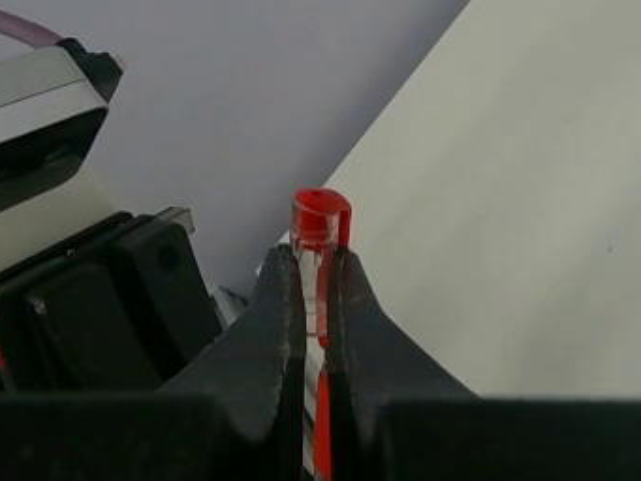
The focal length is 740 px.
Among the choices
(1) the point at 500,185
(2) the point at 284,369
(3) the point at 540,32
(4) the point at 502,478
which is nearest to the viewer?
(4) the point at 502,478

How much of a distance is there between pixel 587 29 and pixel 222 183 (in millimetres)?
354

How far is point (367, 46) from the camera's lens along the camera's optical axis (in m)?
0.70

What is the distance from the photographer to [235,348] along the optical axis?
0.311 feet

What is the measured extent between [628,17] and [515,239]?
0.615 ft

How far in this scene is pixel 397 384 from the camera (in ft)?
0.27

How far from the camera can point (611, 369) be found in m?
0.41

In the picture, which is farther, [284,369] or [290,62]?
[290,62]

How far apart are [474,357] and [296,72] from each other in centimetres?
33.2

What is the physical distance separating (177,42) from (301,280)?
0.55 meters

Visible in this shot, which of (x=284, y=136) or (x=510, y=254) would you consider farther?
(x=284, y=136)

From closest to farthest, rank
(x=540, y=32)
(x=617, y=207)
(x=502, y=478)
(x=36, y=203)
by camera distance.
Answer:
(x=502, y=478)
(x=36, y=203)
(x=617, y=207)
(x=540, y=32)

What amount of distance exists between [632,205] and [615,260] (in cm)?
3.7

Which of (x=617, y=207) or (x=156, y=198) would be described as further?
(x=156, y=198)

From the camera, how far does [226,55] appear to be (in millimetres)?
653

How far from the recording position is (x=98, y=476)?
3.3 centimetres

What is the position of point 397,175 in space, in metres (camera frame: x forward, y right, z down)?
(0.633, 0.066, -0.056)

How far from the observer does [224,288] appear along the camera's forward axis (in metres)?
0.75

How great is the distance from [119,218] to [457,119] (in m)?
0.43

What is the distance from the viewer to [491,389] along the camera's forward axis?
1.513ft

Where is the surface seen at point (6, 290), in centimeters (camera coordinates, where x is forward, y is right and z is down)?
(19.7, -8.3, 1.3)

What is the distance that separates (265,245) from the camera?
0.75 metres

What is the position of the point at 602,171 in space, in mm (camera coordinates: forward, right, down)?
(475, 184, -45)
